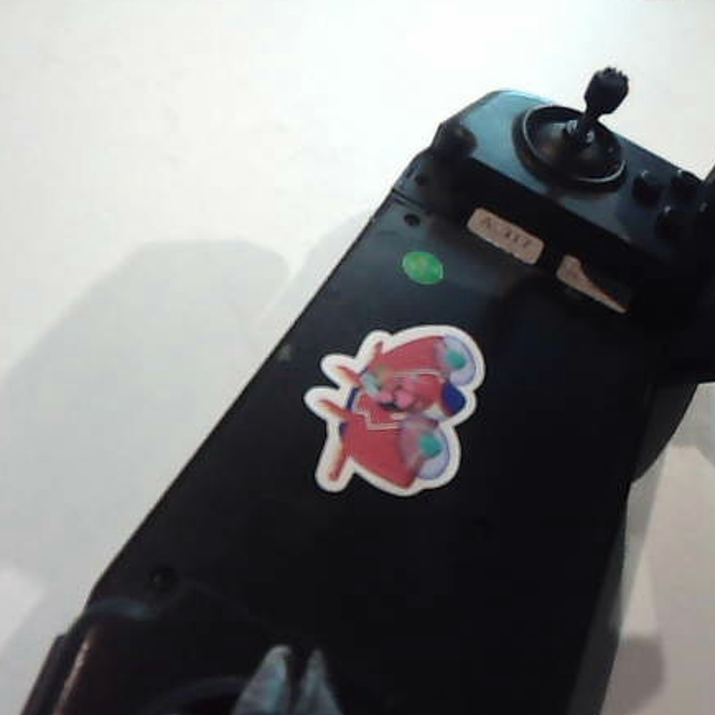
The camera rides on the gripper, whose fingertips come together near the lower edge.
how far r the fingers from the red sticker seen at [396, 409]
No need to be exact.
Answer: roughly 3 inches
